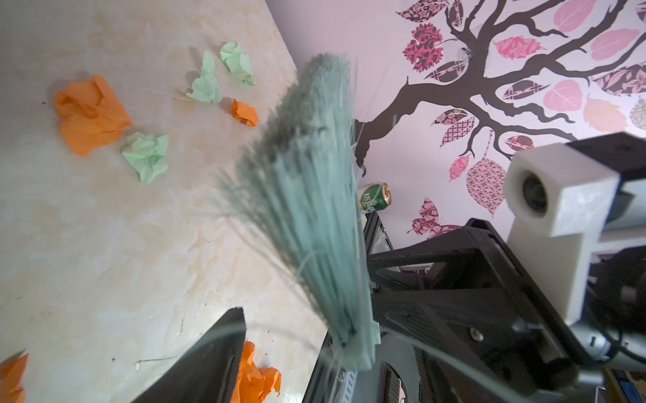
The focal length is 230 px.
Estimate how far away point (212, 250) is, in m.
0.287
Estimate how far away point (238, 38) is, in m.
0.410
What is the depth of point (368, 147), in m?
0.655
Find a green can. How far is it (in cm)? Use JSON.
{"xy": [375, 199], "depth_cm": 52.5}
